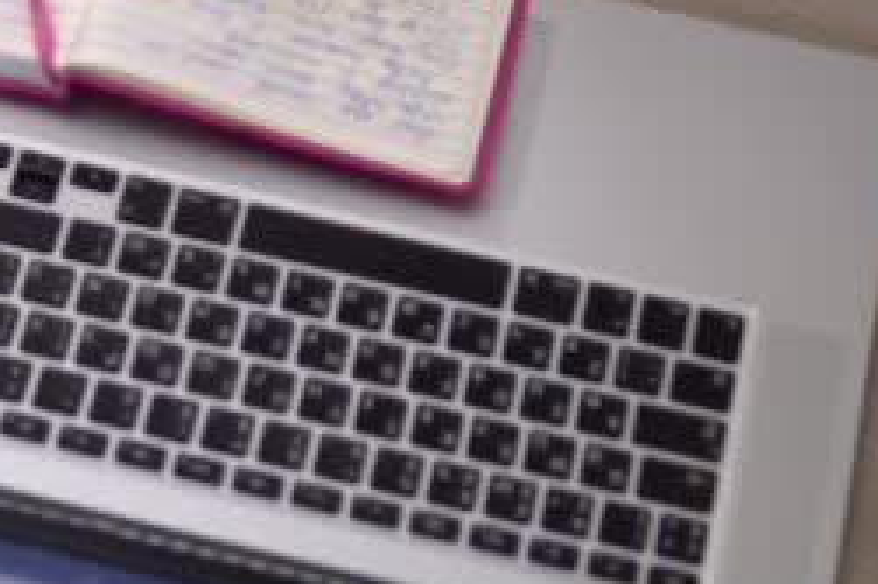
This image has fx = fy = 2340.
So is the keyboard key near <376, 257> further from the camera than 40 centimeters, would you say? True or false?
true

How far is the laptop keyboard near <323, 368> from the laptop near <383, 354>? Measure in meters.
0.020 meters

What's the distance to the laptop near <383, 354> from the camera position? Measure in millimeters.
772 millimeters

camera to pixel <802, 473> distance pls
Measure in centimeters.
76.4 centimeters

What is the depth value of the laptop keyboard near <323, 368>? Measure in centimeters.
77.1 centimeters

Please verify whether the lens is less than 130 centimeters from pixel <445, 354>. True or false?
true

